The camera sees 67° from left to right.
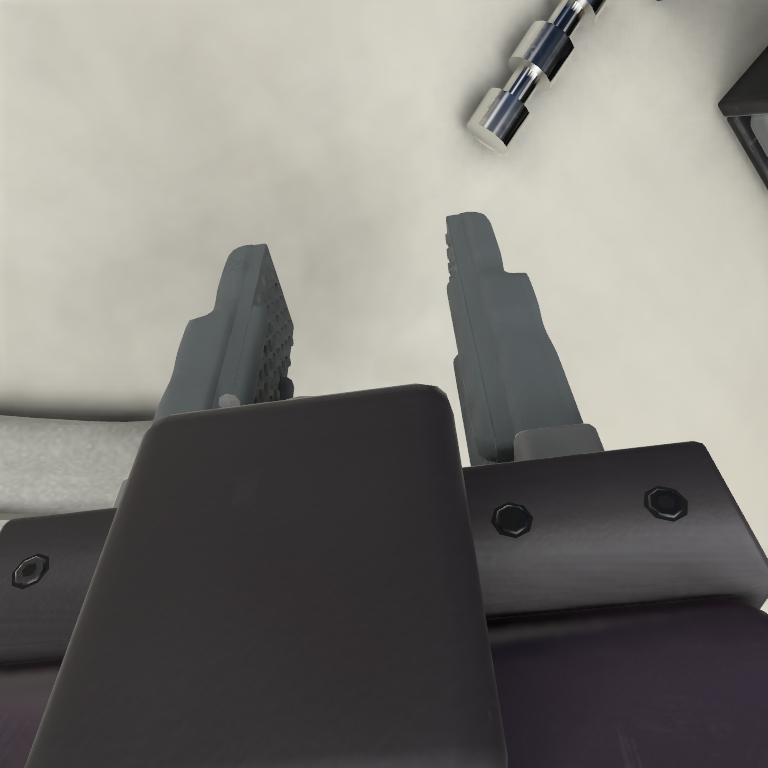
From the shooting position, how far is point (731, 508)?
66 mm

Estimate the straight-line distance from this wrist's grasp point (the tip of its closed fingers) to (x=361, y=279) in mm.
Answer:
70

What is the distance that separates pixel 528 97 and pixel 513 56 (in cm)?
1.4

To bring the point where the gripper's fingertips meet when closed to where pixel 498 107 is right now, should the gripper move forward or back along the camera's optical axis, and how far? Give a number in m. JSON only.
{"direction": "forward", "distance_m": 0.045}

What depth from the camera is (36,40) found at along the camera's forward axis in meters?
0.17

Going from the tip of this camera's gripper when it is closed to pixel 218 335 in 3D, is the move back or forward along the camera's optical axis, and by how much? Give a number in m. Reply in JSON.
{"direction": "back", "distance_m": 0.035}

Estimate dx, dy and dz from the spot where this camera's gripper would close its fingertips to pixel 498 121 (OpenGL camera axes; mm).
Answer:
(45, 62, -46)

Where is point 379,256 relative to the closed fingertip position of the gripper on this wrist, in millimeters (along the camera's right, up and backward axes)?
(4, 20, -68)

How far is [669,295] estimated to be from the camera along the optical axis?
10.69 inches

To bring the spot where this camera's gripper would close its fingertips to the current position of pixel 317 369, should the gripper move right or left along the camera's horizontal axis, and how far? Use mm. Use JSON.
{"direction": "left", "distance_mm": 21}

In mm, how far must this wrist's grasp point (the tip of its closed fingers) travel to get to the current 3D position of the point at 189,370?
59

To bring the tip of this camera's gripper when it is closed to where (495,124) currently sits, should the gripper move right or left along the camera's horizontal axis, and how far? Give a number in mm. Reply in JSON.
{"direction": "right", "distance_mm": 44}

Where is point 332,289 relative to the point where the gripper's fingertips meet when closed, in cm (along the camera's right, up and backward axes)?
(-1.5, 0.7, -6.7)

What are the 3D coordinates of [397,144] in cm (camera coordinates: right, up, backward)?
(0.5, 8.7, -21.1)

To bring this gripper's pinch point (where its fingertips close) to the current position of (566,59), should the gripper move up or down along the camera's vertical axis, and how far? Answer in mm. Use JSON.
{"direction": "up", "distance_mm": 84}

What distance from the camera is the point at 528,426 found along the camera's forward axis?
0.09 metres

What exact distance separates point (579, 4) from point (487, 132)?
0.05 metres

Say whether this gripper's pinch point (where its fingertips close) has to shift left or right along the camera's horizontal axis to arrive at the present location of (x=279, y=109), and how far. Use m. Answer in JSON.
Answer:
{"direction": "left", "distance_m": 0.030}

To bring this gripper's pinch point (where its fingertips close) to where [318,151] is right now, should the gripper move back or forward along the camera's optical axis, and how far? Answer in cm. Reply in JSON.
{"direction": "forward", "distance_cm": 4.8}
